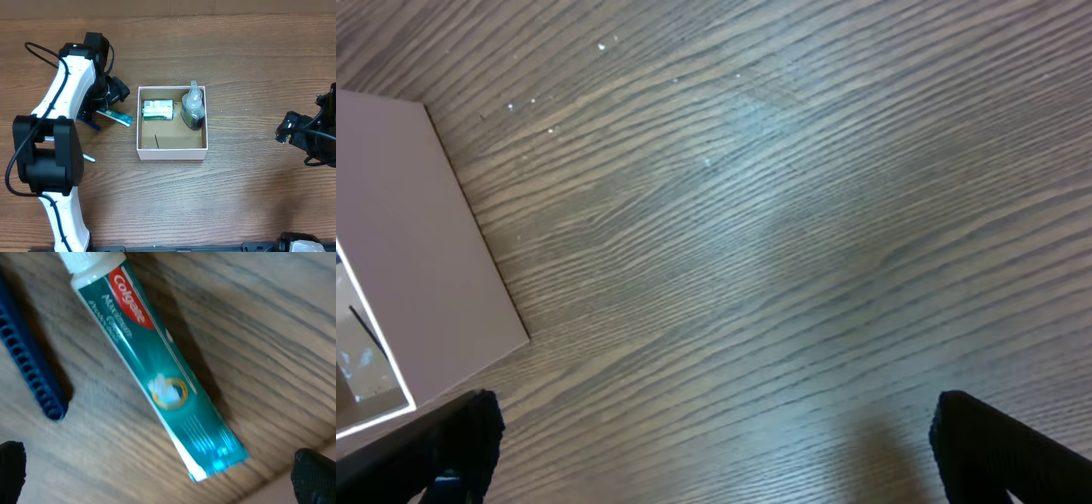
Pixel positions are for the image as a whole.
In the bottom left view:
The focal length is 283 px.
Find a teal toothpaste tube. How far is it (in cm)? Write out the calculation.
Position in the image: (148, 349)
Edge pixels: (120, 356), (165, 328)
Size in pixels = √((165 − 120)² + (356 − 328)²) = 53 px
Actual size ≈ 2.0 cm
Distance = focal length × actual size / size in pixels = 283 × 2.0 / 53 = 10.7 cm
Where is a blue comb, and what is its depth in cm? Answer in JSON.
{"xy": [9, 324], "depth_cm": 11.4}
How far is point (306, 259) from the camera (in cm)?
10.8
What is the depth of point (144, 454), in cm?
15.8
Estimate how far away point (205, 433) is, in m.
0.133
